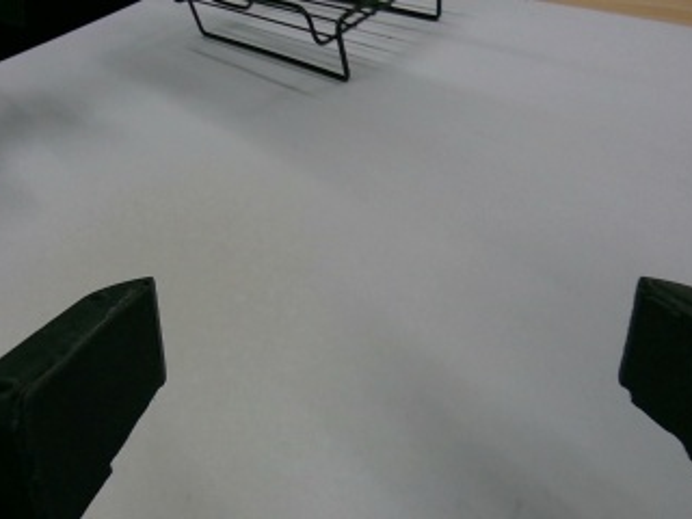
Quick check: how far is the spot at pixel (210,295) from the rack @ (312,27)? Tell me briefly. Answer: Roughly 0.262 meters in a straight line.
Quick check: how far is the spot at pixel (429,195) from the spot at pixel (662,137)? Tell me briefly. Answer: Roughly 0.126 meters in a straight line.
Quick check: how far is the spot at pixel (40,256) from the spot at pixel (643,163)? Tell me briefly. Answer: Roughly 0.325 meters in a straight line.
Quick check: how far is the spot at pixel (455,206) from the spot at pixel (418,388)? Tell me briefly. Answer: Roughly 0.099 meters in a straight line.
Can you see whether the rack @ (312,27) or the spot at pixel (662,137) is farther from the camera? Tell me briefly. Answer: The rack @ (312,27) is farther.
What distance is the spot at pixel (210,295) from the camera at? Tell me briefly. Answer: I'd say 0.222 meters.
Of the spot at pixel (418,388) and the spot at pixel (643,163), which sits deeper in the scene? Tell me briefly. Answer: The spot at pixel (643,163), I'd say.
